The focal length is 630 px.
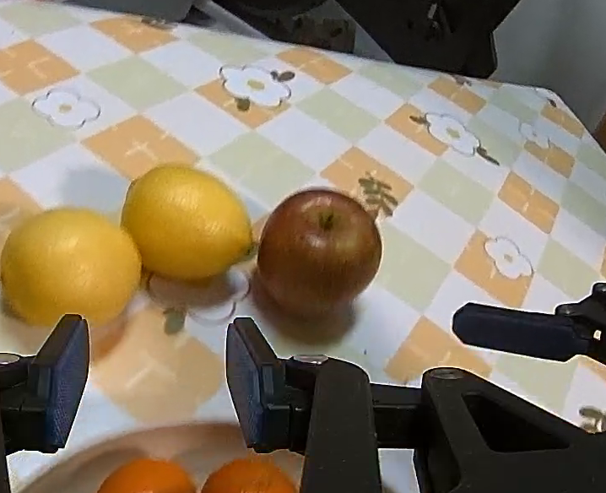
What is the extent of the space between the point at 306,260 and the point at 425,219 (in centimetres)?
16.2

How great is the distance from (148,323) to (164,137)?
145mm

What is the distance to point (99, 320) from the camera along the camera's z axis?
0.850 ft

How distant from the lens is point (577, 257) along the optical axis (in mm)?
477

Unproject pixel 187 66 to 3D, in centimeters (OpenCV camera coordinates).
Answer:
(-8.5, -13.6, 45.9)

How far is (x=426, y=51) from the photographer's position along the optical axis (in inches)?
51.17

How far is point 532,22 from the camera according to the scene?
1.408m

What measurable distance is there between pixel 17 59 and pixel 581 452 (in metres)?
0.420

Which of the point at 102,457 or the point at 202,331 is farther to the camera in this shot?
the point at 202,331

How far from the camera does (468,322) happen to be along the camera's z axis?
265 mm

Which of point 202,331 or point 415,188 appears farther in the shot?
point 415,188

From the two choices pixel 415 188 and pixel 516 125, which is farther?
pixel 516 125

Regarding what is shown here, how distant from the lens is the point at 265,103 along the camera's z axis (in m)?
0.461

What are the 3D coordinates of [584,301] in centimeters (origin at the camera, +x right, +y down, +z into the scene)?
(12.5, 2.6, 25.8)

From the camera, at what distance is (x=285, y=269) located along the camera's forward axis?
30.3cm

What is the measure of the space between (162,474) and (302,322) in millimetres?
136

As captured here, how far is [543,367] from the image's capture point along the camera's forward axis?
1.241 ft
